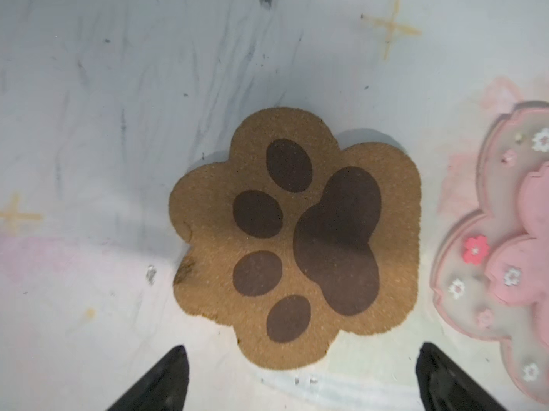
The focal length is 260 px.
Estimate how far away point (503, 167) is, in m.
0.137
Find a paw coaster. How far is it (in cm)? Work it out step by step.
Location: (297, 219)
Opposite edges: (290, 368), (297, 109)
Size in the image = √((297 − 290)² + (368 − 109)²) = 259 px
True size ≈ 12.2 cm
Distance = focal length × true size / size in the image = 260 × 12.2 / 259 = 12.2 cm
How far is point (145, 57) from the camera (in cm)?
11.6
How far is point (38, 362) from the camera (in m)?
0.123
